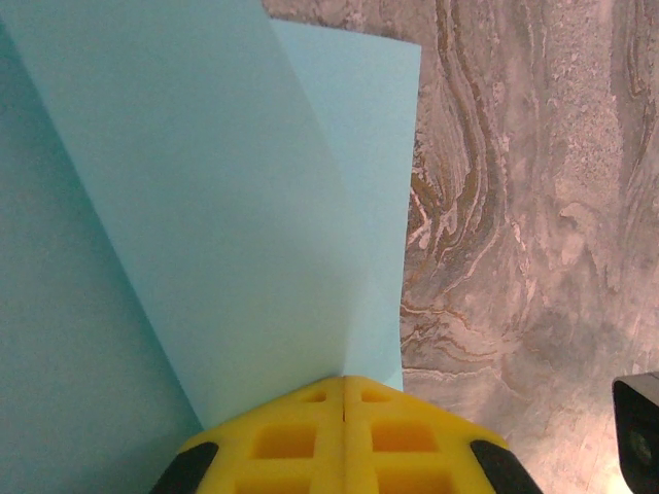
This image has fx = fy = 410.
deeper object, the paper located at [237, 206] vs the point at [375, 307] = the point at [375, 307]
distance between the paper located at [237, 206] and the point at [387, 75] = 0.043m
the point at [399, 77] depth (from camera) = 0.085m
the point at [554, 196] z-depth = 0.151m
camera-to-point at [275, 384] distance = 0.081m
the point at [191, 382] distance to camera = 0.069m
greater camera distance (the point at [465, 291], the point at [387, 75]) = the point at [465, 291]
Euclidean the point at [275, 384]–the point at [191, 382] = 0.018m
